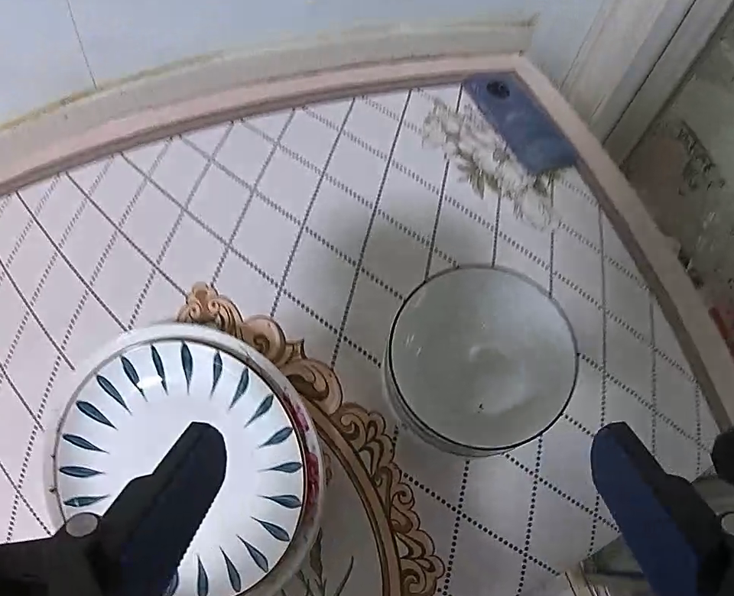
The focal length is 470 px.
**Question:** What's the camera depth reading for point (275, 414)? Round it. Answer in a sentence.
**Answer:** Point (275, 414) has a depth from the camera of 30 cm.

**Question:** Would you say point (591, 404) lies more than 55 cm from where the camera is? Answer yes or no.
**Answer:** No.

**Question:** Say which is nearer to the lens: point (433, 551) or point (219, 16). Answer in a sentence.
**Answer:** Weighing point (433, 551) against point (219, 16) for camera distance, the nearer is point (433, 551).

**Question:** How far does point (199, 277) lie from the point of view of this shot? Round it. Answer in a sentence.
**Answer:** The depth of point (199, 277) is 40 cm.

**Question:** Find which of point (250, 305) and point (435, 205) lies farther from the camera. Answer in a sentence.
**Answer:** Between point (250, 305) and point (435, 205), the object deeper in the scene is point (435, 205).

